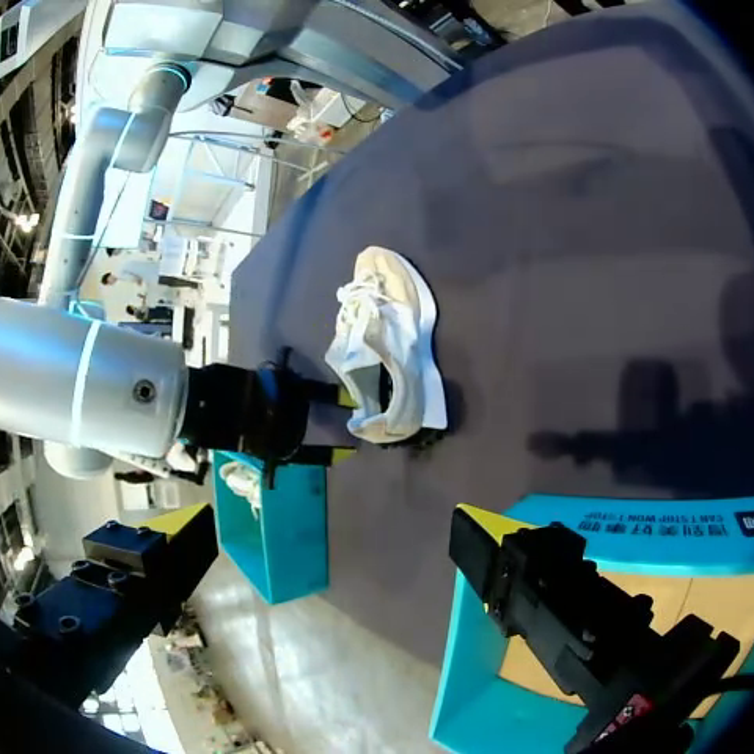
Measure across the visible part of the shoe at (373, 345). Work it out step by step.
True span ≈ 13.8 cm
Edges: (327, 350), (431, 340)
Span in the image = √((431 - 327)² + (350 - 340)²) = 104 px
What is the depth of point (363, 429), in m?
0.383
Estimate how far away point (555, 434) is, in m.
0.289
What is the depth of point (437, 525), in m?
0.412
